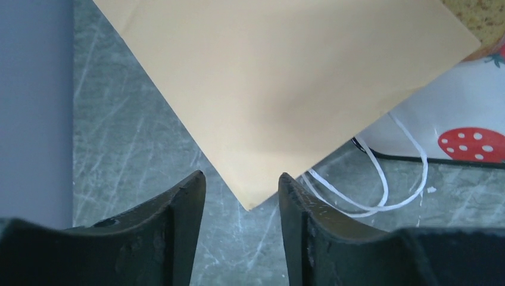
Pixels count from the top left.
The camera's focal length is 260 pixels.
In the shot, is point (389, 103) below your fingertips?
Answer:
no
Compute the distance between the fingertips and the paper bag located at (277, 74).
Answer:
3.9 inches
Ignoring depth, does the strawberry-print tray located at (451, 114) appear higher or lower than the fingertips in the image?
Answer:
higher
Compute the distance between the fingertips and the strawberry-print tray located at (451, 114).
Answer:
10.3 inches
